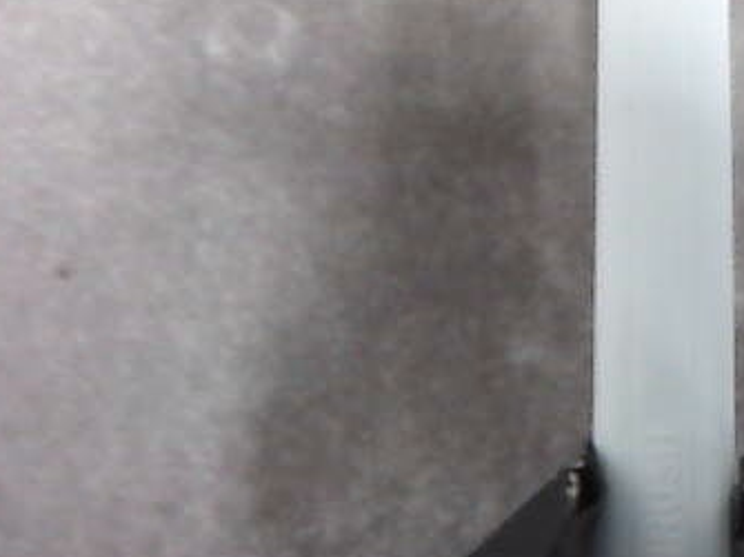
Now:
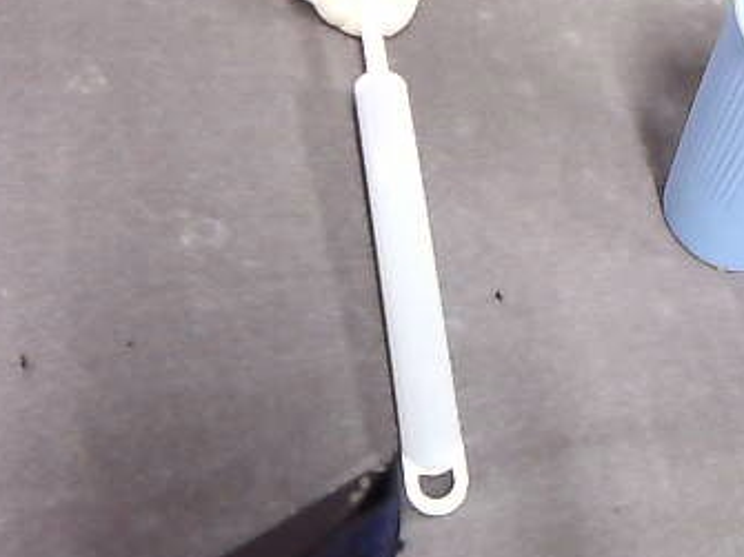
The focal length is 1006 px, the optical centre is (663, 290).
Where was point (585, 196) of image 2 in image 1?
out of view
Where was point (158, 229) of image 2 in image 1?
[163, 14]
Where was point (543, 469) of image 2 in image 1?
out of view
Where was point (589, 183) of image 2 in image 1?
out of view
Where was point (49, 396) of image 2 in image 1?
out of view
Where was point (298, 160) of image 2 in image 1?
out of view
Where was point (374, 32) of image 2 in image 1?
out of view
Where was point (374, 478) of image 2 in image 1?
on the gripper
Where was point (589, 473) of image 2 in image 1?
out of view
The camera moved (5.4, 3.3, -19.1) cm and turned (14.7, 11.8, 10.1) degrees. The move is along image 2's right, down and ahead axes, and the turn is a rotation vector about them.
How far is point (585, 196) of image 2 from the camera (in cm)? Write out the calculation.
Match in image 1: out of view, so can't triangulate
Depth ≈ 40.4 cm
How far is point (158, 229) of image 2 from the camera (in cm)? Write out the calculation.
Match in image 1: (163, 14)
Lens distortion: small
Corrected for the turn = (163, 14) rotated by (-14.7, -11.8, -10.1) degrees = (-134, 379)
Disparity in x = -134 − 158 = -292 px
Pixels from centre = -134 − 663 = -797 px
Depth = (focal length × move right − pixels from centre × move ahead) / disparity = (1006 × 5.4 − (-797) × (-19.1)) / (-292) = (5432.4 − 15222.7) / (-292) = -9790.3 / (-292) = 33.5 cm
